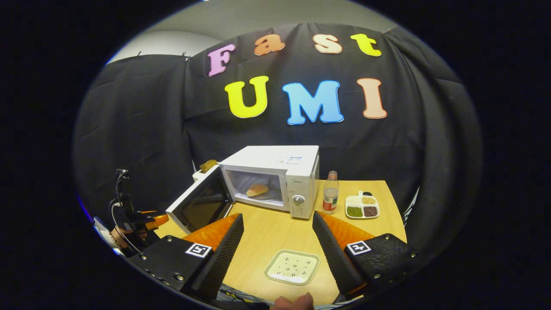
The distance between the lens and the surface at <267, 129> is 0.87m.
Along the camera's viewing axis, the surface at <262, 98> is 0.80m out.
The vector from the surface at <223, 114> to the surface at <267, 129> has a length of 0.36m.
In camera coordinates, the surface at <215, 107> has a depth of 0.89m.
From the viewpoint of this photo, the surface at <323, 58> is 0.60m away.
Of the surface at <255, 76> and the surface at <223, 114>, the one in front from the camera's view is the surface at <255, 76>.
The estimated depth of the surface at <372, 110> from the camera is 0.62m.
